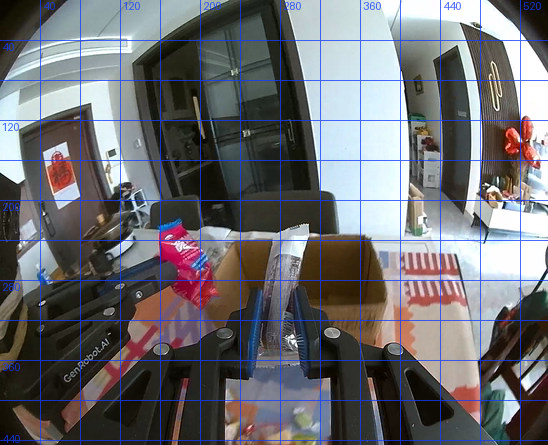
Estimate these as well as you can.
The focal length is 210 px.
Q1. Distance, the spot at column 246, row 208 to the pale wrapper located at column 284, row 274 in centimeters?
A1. ~67 cm

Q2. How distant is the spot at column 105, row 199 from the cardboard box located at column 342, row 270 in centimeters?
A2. ~255 cm

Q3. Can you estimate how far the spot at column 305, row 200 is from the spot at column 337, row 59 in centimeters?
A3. ~97 cm

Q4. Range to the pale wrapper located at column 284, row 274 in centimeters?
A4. ~12 cm

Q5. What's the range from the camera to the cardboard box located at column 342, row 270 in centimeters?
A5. ~36 cm

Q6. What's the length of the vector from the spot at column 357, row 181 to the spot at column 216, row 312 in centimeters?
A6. ~123 cm

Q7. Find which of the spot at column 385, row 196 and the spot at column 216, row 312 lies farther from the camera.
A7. the spot at column 385, row 196

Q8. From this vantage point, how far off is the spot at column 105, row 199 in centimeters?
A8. ~178 cm

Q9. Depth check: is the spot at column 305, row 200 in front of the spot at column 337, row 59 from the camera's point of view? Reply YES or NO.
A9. YES

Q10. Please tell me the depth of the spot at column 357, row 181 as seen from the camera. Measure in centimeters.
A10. ~124 cm

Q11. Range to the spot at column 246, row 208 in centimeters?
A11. ~77 cm

